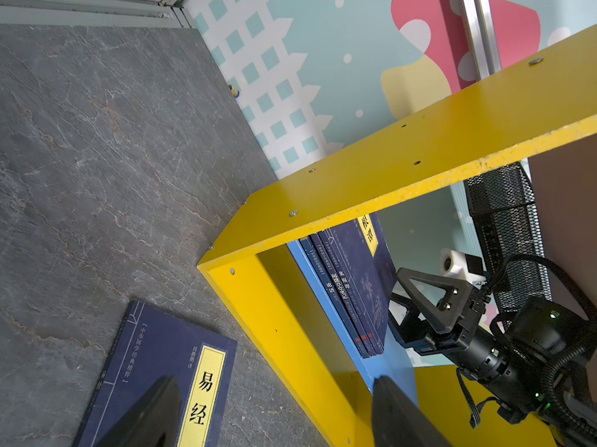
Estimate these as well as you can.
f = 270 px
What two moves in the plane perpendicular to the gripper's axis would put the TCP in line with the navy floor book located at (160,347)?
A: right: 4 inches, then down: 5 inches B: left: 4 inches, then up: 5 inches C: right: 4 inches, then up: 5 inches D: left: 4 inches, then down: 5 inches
D
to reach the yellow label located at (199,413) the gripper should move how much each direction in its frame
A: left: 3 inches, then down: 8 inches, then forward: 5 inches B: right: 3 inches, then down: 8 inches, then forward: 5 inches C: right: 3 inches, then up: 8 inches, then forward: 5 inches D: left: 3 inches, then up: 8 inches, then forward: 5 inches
A
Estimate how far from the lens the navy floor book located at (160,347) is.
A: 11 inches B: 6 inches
A
